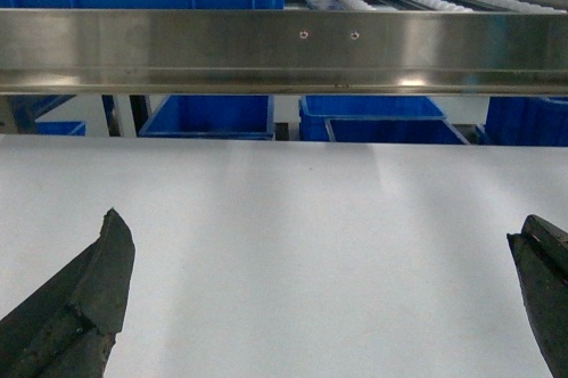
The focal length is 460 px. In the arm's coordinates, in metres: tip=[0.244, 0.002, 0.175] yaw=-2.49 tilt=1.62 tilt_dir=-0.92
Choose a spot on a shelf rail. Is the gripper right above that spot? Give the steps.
Shelf rail: at (253, 46)
Where the gripper would land: below the image
Error right in the image ≈ -0.045 m
Error up in the image ≈ 0.426 m
Image right, in the arm's axes = (cos(yaw), sin(yaw)) = (cos(-2.49), sin(-2.49)) = (-0.795, -0.606)
Image up, in the arm's axes = (-sin(yaw), cos(yaw)) = (0.606, -0.795)
Move = error right * image right + error up * image up = -0.045 * (-0.795, -0.606) + 0.426 * (0.606, -0.795) = (0.294, -0.311) m
New position = tip + move = (0.244, 0.002) + (0.294, -0.311) = (0.538, -0.309) m
Length of the move = sqrt(0.294^2 + (-0.311)^2) = 0.428 m
Lined up (within 0.02 m)? 0.428 >= 0.02, so no
